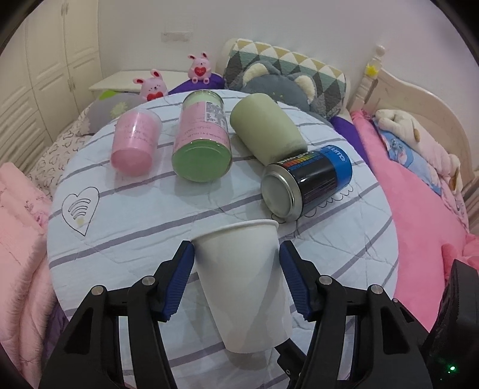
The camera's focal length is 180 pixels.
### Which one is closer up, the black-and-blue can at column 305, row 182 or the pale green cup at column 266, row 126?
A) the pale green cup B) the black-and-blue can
B)

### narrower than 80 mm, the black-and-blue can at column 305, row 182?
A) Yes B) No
A)

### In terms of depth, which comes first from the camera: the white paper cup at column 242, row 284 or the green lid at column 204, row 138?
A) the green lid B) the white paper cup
B)

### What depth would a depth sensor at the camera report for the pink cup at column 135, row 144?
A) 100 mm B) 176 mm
B)

